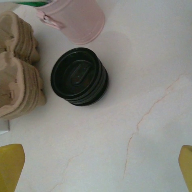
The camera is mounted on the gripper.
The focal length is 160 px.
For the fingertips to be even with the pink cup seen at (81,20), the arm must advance 23.1cm.
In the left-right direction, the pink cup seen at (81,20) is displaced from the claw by 3.6cm left.
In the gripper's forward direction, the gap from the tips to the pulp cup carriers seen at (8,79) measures 23.0cm.
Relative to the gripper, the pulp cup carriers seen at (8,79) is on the left.
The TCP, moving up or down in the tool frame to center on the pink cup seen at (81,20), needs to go 6.8cm up.
